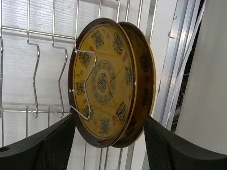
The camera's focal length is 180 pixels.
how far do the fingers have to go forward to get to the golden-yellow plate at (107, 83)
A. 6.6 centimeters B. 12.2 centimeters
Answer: A
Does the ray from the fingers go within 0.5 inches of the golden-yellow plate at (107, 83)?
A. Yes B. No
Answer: B
